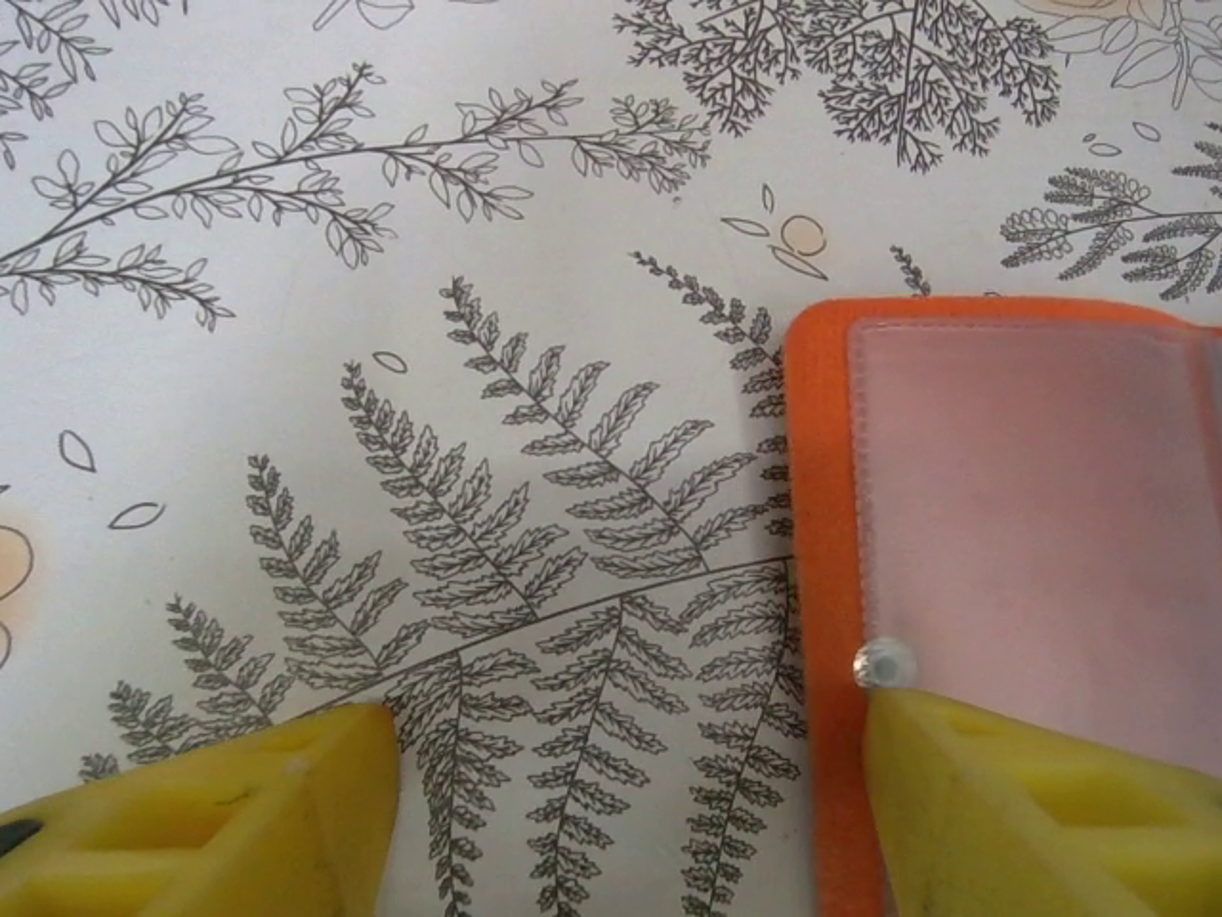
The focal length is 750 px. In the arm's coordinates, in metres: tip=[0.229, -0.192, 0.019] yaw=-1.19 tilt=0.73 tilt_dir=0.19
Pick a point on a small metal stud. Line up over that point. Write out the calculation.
Small metal stud: pixel (883, 663)
Where the gripper would land: (623, 727)
Offset right in the picture ~ 0.034 m
Offset up in the picture ~ 0.008 m
Picture right, in the arm's axes = (cos(yaw), sin(yaw)) = (cos(-1.19), sin(-1.19)) = (0.372, -0.928)
Picture up, in the arm's axes = (-sin(yaw), cos(yaw)) = (0.928, 0.372)
Move = offset right * picture right + offset up * picture up = 0.034 * (0.372, -0.928) + 0.008 * (0.928, 0.372) = (0.020, -0.029) m
New position = tip + move = (0.229, -0.192) + (0.020, -0.029) = (0.249, -0.221) m
Length of the move = sqrt(0.020**2 + (-0.029)**2) = 0.035 m
Lined up before the move (within 0.02 m)? 0.035 >= 0.02, so no
